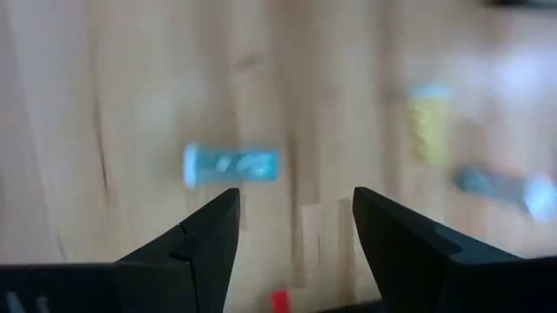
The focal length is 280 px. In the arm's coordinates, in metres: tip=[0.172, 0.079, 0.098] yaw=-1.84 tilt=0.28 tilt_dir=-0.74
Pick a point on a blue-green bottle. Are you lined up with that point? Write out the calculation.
Blue-green bottle: at (231, 164)
Going straight down, the gripper lands at: (273, 163)
Gap right in the picture: about -0.031 m
Gap up in the picture: about -0.001 m
Picture right, in the arm's axes = (cos(yaw), sin(yaw)) = (cos(-1.84), sin(-1.84)) = (-0.266, -0.964)
Picture up, in the arm's axes = (-sin(yaw), cos(yaw)) = (0.964, -0.266)
Move = gap right * picture right + gap up * picture up = -0.031 * (-0.266, -0.964) + (-0.001) * (0.964, -0.266) = (0.007, 0.030) m
Goal = tip + move = (0.172, 0.079) + (0.007, 0.030) = (0.179, 0.109) m
Distance to move = sqrt(0.007^2 + 0.030^2) = 0.031 m
Lined up (within 0.02 m)? 0.031 >= 0.02, so no
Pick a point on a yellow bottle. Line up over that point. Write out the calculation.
Yellow bottle: at (426, 130)
Going straight down, the gripper lands at: (273, 163)
Gap right in the picture: about 0.130 m
Gap up in the picture: about 0.024 m
Picture right, in the arm's axes = (cos(yaw), sin(yaw)) = (cos(-1.84), sin(-1.84)) = (-0.266, -0.964)
Picture up, in the arm's axes = (-sin(yaw), cos(yaw)) = (0.964, -0.266)
Move = gap right * picture right + gap up * picture up = 0.130 * (-0.266, -0.964) + 0.024 * (0.964, -0.266) = (-0.011, -0.132) m
Goal = tip + move = (0.172, 0.079) + (-0.011, -0.132) = (0.161, -0.053) m
Distance to move = sqrt((-0.011)^2 + (-0.132)^2) = 0.132 m
Lined up before the move (within 0.02 m)? 0.132 >= 0.02, so no
